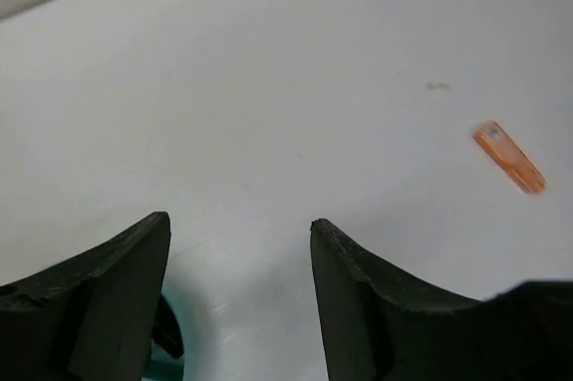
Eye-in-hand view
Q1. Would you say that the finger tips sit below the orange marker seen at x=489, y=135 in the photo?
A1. yes

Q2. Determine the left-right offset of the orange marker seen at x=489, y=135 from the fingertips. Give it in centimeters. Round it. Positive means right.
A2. 25

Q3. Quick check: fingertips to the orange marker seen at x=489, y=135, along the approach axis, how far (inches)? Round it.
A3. 8

